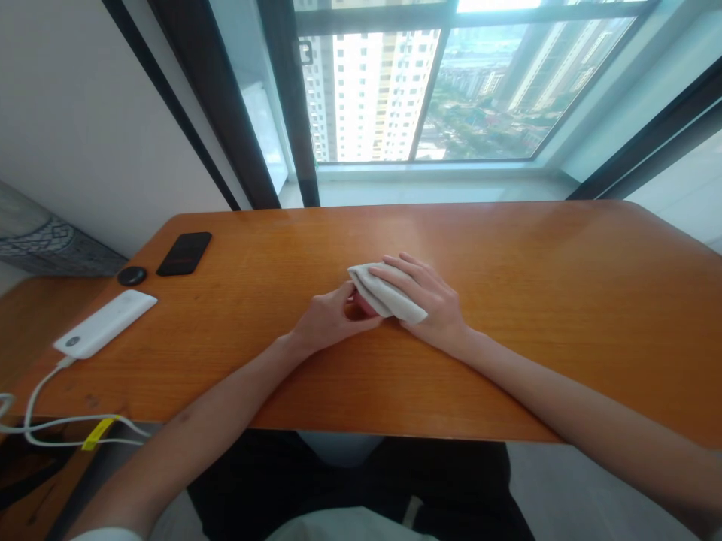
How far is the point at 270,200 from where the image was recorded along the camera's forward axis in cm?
71.7

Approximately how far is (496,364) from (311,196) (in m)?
0.71

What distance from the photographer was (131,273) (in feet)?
1.46

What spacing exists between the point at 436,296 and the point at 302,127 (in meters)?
0.61

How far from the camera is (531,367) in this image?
291 mm

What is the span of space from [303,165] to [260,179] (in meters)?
0.14

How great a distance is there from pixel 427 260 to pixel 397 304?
0.806ft

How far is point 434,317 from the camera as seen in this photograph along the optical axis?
0.29 meters

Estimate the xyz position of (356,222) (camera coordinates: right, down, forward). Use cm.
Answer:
(-1.4, -15.9, 58.2)

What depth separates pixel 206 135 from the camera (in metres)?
0.47

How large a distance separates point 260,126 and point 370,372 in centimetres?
205.9

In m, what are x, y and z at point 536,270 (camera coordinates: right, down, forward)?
(0.325, 0.000, 0.475)

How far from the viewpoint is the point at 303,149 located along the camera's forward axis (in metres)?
0.60

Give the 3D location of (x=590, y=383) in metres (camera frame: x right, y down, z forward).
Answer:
(0.295, 0.194, 0.340)

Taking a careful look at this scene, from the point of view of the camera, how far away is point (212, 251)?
51.4 cm

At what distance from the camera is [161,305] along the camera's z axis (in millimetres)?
408

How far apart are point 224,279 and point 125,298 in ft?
0.57

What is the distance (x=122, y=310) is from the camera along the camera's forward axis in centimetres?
36.9
